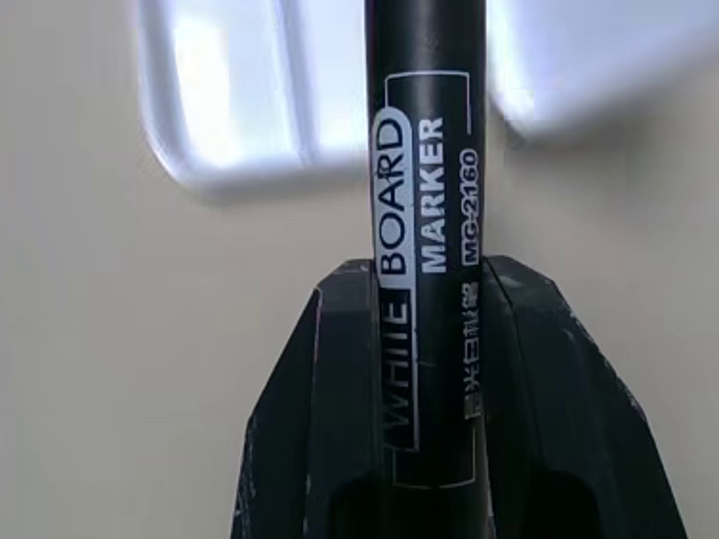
1. Depth to the red marker at x=424, y=166, please. I need it in centimeters. Reply in plain English.
The red marker at x=424, y=166 appears at a camera distance of 10.8 centimeters.
2. How much distance separates the camera from the point at x=205, y=31, in centimeters? Reply in plain English.
Judging by eye, the point at x=205, y=31 is 20.5 centimeters from the camera.
3. Need to know the nearer one: the point at x=554, y=315 or the point at x=567, y=279. Reply in plain English.
The nearer to the camera, of the point at x=554, y=315 and the point at x=567, y=279, is the point at x=554, y=315.
4. Can you estimate how far the red marker at x=424, y=166 is from the point at x=376, y=298, in centimeters? Reply in plain English.
The vector from the point at x=376, y=298 to the red marker at x=424, y=166 has a length of 2.0 centimeters.
5. What's the camera depth reading for the point at x=512, y=136, in centimeters? Reply in plain English.
The depth of the point at x=512, y=136 is 21.2 centimeters.
